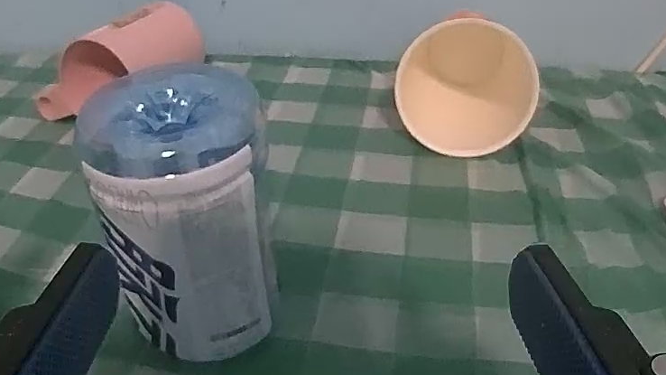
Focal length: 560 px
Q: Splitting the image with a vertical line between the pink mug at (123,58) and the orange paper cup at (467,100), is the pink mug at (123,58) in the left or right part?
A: left
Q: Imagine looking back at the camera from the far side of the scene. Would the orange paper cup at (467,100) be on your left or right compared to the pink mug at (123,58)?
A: left
